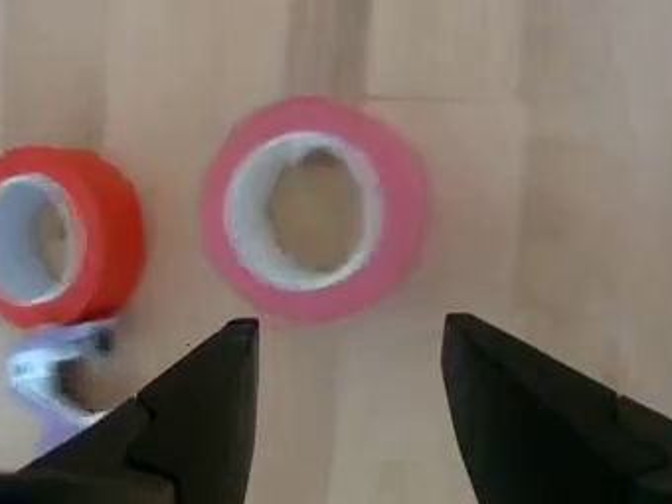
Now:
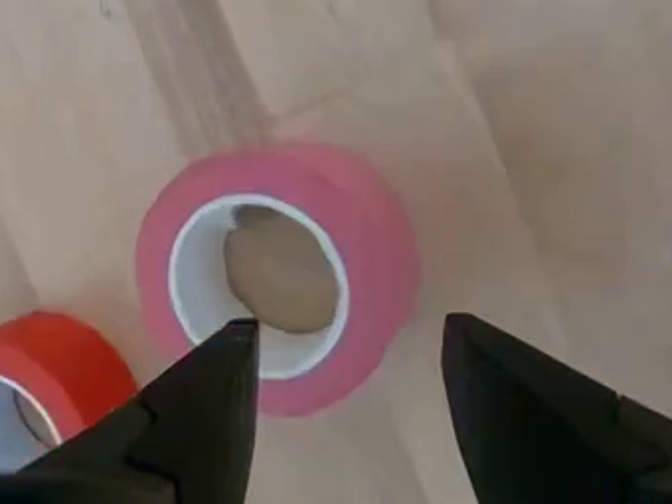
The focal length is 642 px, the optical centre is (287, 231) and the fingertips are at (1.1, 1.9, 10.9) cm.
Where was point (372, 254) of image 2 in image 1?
[397, 230]
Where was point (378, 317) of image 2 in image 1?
[380, 276]
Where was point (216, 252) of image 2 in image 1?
[273, 176]
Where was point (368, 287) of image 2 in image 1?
[382, 254]
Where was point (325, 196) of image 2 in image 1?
[386, 169]
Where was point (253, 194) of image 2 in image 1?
[331, 143]
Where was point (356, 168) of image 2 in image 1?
[413, 162]
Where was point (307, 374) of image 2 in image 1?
[305, 293]
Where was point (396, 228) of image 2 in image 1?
[423, 220]
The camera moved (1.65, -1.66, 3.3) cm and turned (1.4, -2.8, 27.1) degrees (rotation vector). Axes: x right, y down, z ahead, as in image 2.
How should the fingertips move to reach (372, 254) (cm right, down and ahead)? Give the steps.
Same point in image 1: (397, 230)
Lens distortion: small
With the camera's turn undone = (397, 230) rotated by (-1.4, 2.8, -27.1) degrees = (419, 187)
Shift in y = 187 − 254 = -67 px
Pixels from centre = 187 − 231 = -44 px
Depth = (focal length × move down − pixels from centre × move ahead) ÷ shift = (642 × (-1.66) − (-44) × 3.3) ÷ (-67) = (-1065.72 − (-145.2)) ÷ (-67) = -920.52 ÷ (-67) = 13.7 cm
Right of the camera = (x − centre x) × depth ÷ focal length = (372 − 287) × 13.7 ÷ 642 = 1.8 cm
Down from the camera = (y − centre y) × depth ÷ focal length = (254 − 231) × 13.7 ÷ 642 = 0.5 cm
Offset = (right, down, depth) − fingertips = (1.8, 0.5, 13.7) − (1.1, 1.9, 10.9) = (0.7, -1.4, 2.8) cm
Is that point where the fingertips would close? no
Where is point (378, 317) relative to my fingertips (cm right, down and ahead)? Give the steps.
Same point in image 1: (380, 276)
Lens distortion: small
With the camera's turn undone = (380, 276) rotated by (-1.4, 2.8, -27.1) degrees = (425, 237)
Shift in y = 237 − 317 = -80 px
Pixels from centre = 237 − 231 = 6 px
Depth = (focal length × move down − pixels from centre × move ahead) ÷ shift = (642 × (-1.66) − 6 × 3.3) ÷ (-80) = (-1065.72 − 19.8) ÷ (-80) = -1085.52 ÷ (-80) = 13.6 cm
Right of the camera = (x − centre x) × depth ÷ focal length = (378 − 287) × 13.6 ÷ 642 = 1.9 cm
Down from the camera = (y − centre y) × depth ÷ focal length = (317 − 231) × 13.6 ÷ 642 = 1.8 cm
Offset = (right, down, depth) − fingertips = (1.9, 1.8, 13.6) − (1.1, 1.9, 10.9) = (0.8, -0.1, 2.7) cm
Is that point where the fingertips would close? no
